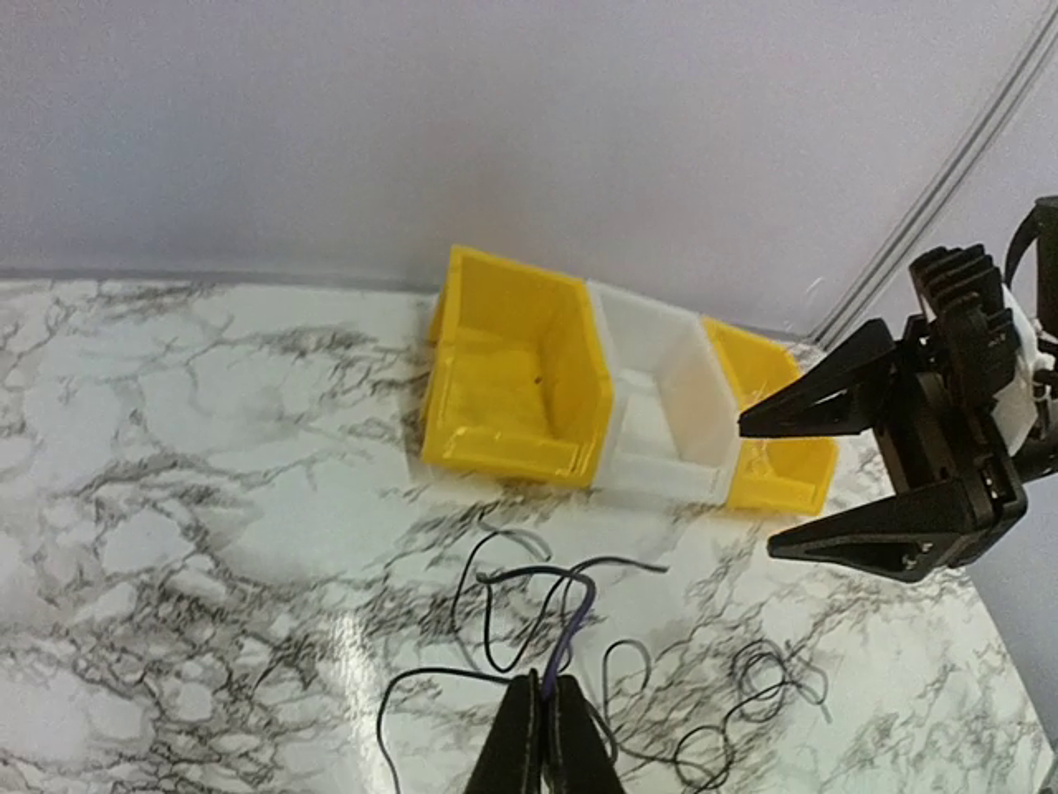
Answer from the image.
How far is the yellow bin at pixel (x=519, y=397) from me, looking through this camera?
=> 45.9cm
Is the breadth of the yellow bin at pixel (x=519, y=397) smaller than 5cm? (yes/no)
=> No
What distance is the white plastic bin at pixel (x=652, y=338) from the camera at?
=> 51.6cm
